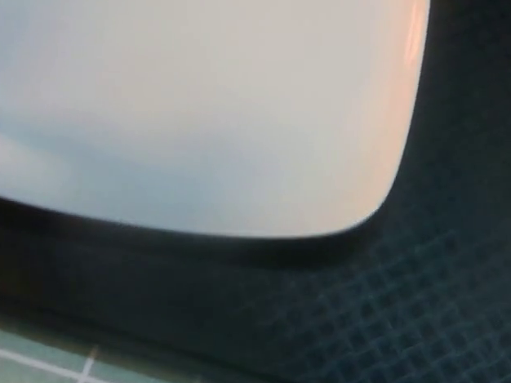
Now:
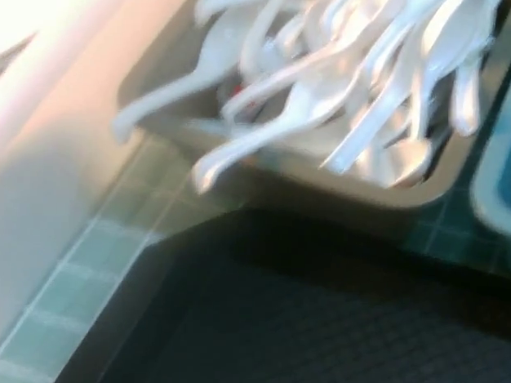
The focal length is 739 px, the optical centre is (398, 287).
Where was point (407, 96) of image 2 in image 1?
out of view
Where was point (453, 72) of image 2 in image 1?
out of view
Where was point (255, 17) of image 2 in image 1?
out of view
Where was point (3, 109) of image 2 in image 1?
out of view
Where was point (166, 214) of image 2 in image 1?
out of view
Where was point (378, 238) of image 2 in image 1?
out of view
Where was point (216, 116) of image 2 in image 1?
out of view
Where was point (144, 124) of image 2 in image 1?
out of view
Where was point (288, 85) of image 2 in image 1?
out of view
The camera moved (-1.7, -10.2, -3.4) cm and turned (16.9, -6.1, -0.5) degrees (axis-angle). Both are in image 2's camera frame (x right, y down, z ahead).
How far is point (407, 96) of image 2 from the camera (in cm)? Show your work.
Same point in image 1: out of view, so can't triangulate
Estimated depth ≈ 49.1 cm
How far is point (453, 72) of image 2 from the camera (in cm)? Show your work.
Same point in image 1: out of view, so can't triangulate
Estimated depth ≈ 49.4 cm
